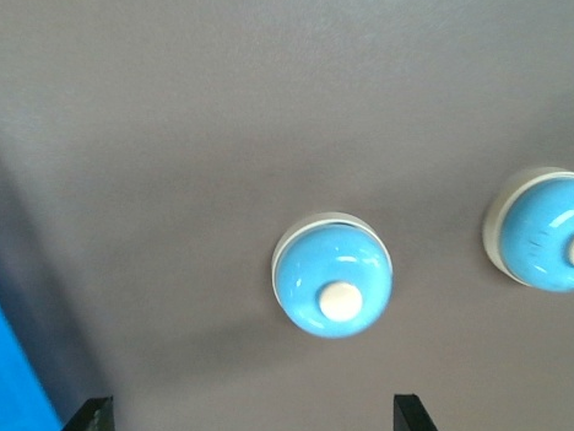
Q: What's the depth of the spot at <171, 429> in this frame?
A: About 11 inches.
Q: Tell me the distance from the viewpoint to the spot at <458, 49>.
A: Roughly 9 inches.
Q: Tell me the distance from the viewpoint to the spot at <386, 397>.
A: That's 11 inches.
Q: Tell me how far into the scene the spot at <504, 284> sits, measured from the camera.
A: Close to 11 inches.
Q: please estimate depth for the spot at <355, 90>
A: The camera is 9 inches from the spot at <355, 90>.
